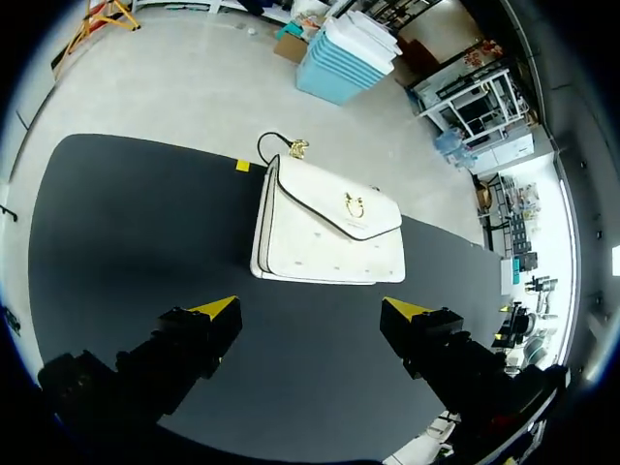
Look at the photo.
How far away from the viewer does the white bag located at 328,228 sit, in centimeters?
21.5 centimeters
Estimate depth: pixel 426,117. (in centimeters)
280.5 centimeters
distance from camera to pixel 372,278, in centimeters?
23.2 centimeters
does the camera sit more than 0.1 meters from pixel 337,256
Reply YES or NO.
YES
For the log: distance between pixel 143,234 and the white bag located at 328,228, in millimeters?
208 millimeters
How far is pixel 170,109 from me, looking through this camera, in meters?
0.841 meters
